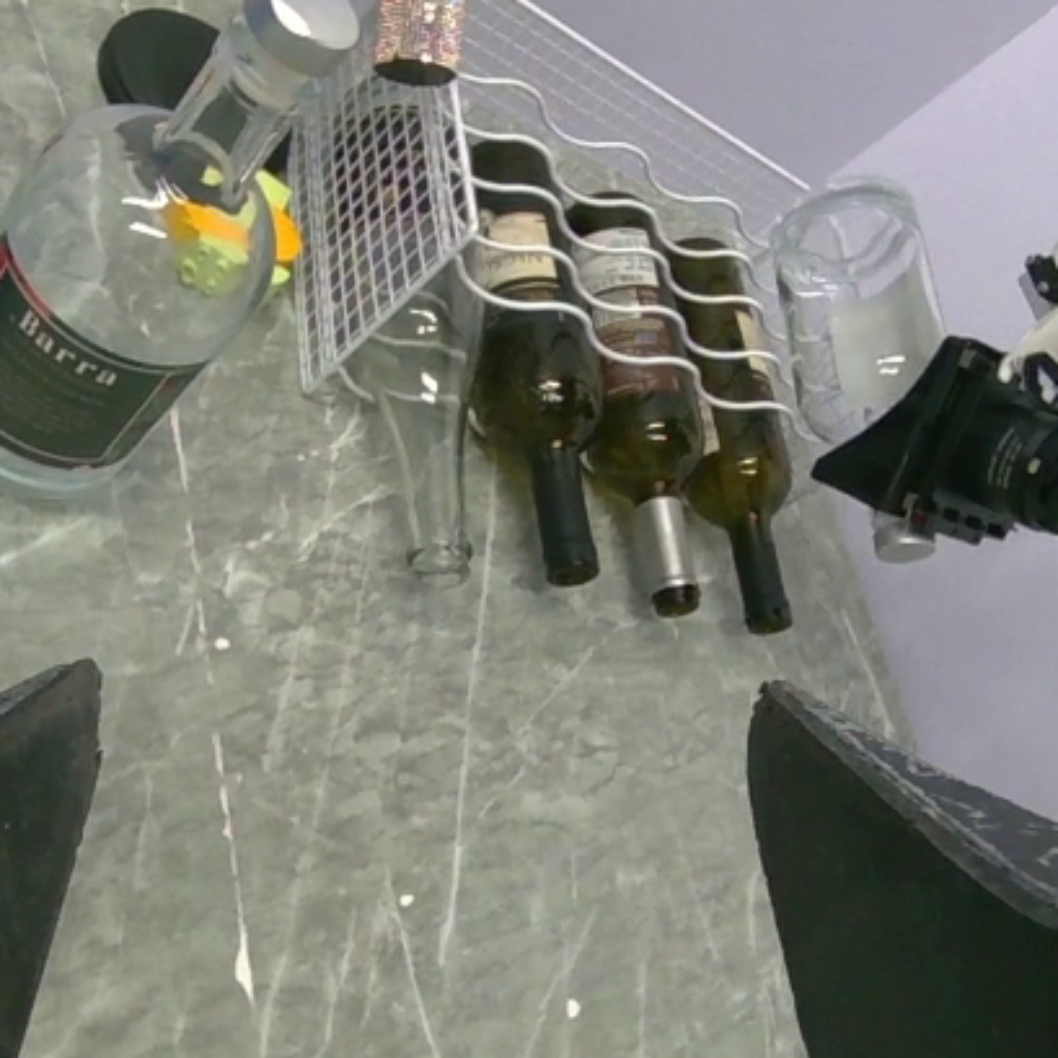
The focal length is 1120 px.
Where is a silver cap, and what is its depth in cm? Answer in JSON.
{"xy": [658, 518], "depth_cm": 68.4}
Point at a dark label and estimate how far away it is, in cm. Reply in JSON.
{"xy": [71, 402], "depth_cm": 40.9}
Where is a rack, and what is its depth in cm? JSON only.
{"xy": [541, 91], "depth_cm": 72.1}
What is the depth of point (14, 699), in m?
0.127
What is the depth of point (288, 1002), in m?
0.451
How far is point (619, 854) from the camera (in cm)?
60.6
